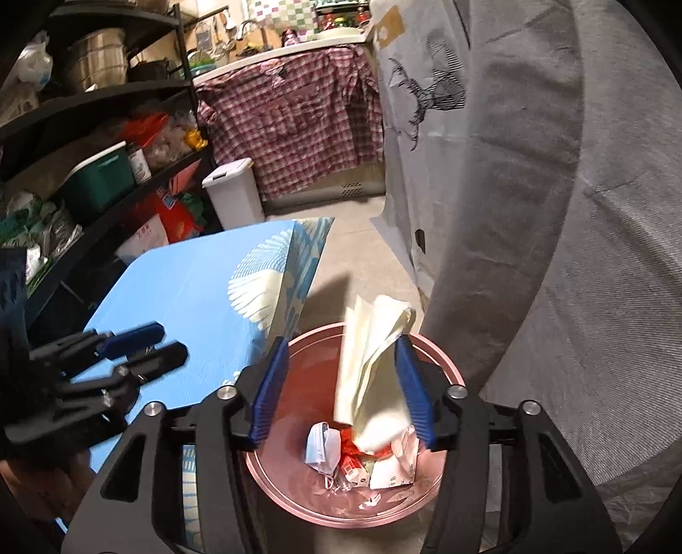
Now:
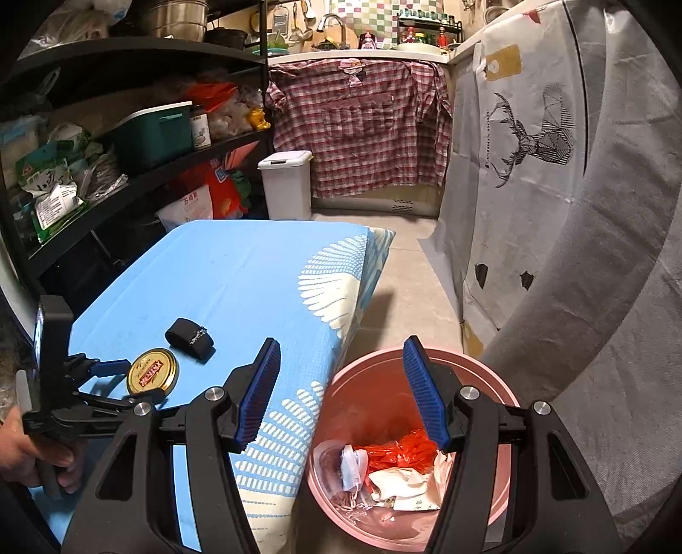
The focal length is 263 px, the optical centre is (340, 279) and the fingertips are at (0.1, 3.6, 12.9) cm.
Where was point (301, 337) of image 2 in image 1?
[227, 336]
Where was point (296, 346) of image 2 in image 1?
[222, 345]
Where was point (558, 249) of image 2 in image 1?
[459, 195]
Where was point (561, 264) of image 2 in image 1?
[464, 208]
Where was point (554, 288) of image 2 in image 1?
[463, 236]
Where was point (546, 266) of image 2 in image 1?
[453, 215]
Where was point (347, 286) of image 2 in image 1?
[268, 281]
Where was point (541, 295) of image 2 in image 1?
[452, 246]
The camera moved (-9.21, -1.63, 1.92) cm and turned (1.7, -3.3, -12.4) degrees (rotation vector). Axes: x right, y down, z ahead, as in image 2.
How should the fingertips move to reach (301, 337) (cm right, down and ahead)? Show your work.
In image 1: (227, 336)
Lens distortion: too large to triangulate
Estimated depth ≈ 28.8 cm
Right of the camera ≈ -4.4 cm
Down from the camera ≈ 6.5 cm
From the fingertips = (right, down, depth) - fingertips = (-4.4, 6.5, 28.8) - (0.1, 3.6, 12.9) = (-4.5, 2.9, 15.9) cm
Between the fingers? no
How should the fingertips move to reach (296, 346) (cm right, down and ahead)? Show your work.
In image 1: (222, 345)
Lens distortion: too large to triangulate
Estimated depth ≈ 27.8 cm
Right of the camera ≈ -4.9 cm
Down from the camera ≈ 7.3 cm
From the fingertips = (right, down, depth) - fingertips = (-4.9, 7.3, 27.8) - (0.1, 3.6, 12.9) = (-5.0, 3.7, 14.9) cm
Between the fingers? no
